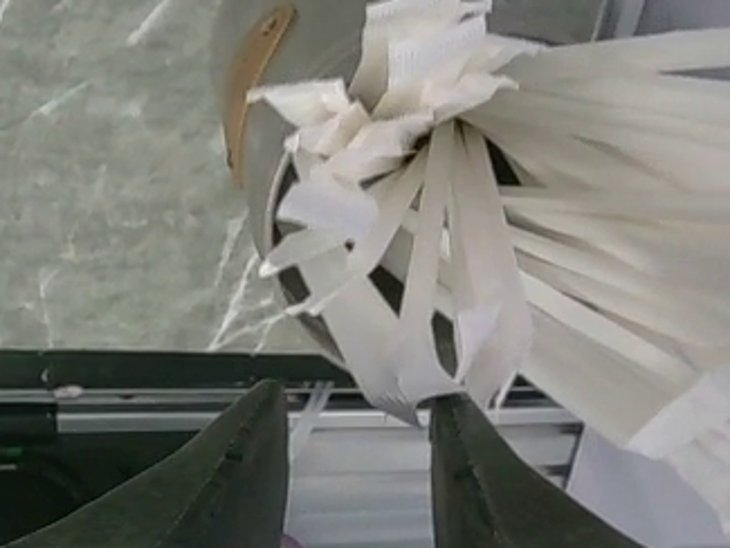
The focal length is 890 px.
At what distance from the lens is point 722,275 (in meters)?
0.20

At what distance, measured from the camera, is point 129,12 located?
0.33m

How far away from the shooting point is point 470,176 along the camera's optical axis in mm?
215

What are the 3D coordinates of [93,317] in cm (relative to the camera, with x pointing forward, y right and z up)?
(38.8, -11.8, -1.9)

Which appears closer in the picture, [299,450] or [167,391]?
[167,391]

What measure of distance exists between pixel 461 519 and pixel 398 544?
0.43m

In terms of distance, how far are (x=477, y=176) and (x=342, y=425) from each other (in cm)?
25.6

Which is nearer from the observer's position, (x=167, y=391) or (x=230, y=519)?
(x=230, y=519)

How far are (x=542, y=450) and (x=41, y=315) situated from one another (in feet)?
0.89

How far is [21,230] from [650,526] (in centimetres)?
32.0

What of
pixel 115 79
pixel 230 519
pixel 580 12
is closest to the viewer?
pixel 230 519

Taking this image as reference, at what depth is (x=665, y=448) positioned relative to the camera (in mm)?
206

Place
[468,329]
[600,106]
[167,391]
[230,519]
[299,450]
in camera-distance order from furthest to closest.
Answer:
[299,450], [167,391], [600,106], [468,329], [230,519]

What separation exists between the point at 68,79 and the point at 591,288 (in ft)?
0.71

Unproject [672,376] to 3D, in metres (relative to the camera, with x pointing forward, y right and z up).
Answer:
(0.211, 0.075, -0.025)

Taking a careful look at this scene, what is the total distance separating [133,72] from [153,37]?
1.6 centimetres

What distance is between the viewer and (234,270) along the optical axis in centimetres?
39.3

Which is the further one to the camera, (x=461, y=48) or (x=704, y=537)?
(x=704, y=537)

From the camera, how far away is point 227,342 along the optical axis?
1.346ft

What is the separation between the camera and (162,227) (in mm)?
375

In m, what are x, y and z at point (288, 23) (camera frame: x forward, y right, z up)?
(0.255, -0.022, 0.072)

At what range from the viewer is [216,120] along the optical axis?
0.36 m

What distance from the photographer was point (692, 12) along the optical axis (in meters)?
0.39
